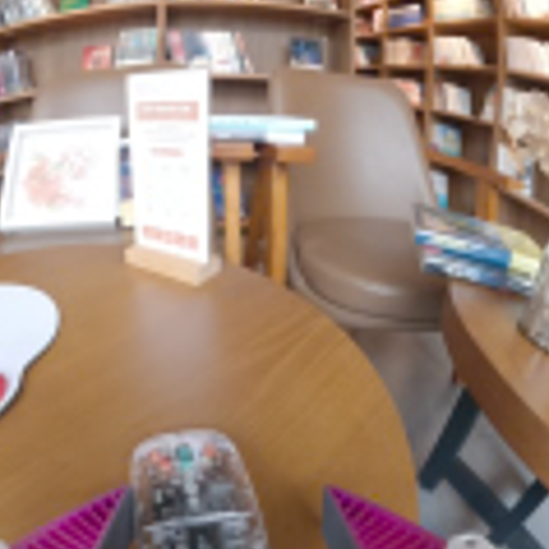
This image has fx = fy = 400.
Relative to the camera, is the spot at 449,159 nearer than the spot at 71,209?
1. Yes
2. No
2. No
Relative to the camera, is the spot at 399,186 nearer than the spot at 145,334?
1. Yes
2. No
2. No
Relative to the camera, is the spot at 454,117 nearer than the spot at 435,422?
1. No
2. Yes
1. No
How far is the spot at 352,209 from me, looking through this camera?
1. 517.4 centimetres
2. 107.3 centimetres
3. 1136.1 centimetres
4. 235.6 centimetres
2. 107.3 centimetres
